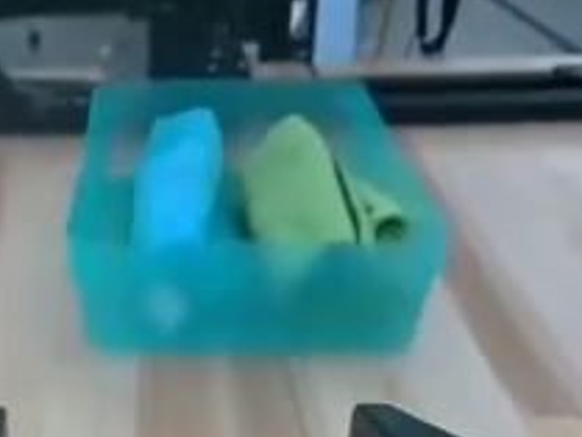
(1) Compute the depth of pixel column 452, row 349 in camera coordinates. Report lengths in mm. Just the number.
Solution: 480
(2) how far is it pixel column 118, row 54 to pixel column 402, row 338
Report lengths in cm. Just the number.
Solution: 44.4
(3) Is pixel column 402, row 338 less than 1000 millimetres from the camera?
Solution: Yes
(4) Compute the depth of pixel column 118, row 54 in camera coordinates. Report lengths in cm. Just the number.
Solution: 80.2
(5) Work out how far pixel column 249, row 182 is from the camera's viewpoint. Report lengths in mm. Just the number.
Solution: 574
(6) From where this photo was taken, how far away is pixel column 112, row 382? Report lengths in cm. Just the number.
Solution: 42.6
